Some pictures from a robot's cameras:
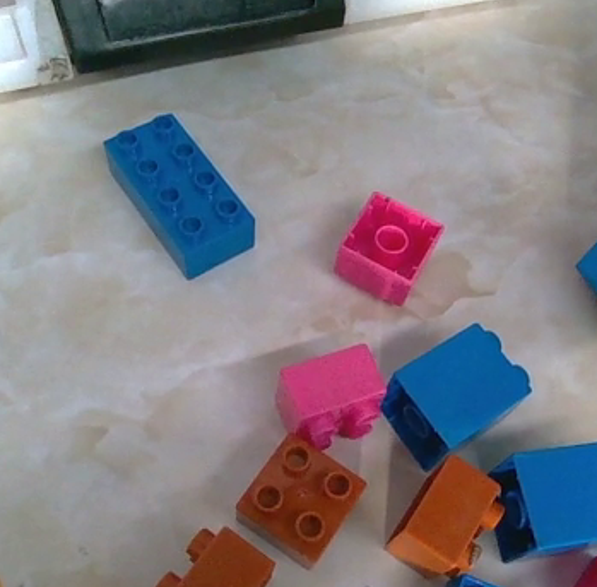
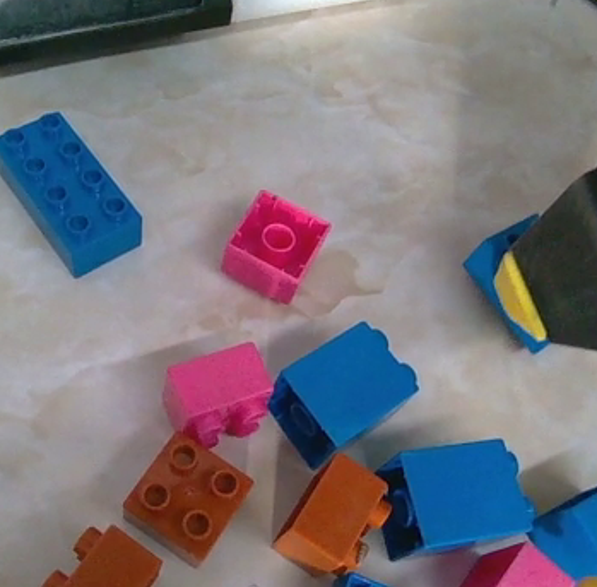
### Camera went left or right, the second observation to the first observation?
left

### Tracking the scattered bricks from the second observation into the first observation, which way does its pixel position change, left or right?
right

